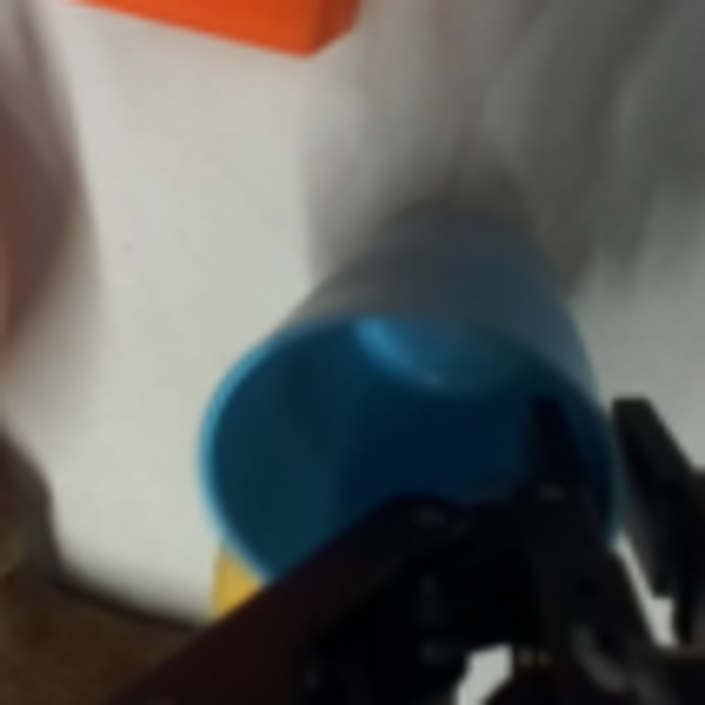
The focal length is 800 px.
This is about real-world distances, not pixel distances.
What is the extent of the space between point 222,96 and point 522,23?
0.250ft

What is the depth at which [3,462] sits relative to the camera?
26.8 centimetres

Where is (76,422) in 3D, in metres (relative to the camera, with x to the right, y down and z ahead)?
(-0.083, 0.021, 0.258)

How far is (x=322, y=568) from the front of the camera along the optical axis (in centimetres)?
10.4

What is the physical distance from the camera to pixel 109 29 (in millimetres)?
205

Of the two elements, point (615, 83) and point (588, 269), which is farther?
point (588, 269)

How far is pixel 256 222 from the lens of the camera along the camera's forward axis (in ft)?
0.720

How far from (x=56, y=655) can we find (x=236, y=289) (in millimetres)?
124

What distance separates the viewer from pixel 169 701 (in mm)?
84

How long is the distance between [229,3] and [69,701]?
203 millimetres

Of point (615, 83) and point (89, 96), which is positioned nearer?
point (615, 83)

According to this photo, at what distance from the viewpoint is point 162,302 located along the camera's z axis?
23.5 cm

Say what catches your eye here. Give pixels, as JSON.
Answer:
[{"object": "cup", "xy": [389, 442]}]

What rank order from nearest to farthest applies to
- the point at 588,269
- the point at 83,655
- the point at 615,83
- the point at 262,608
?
the point at 262,608, the point at 615,83, the point at 588,269, the point at 83,655

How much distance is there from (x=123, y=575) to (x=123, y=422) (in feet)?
0.196

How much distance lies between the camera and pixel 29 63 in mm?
213

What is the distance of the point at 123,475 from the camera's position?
10.37 inches

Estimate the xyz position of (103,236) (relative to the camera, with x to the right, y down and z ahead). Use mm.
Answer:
(-67, -32, 229)
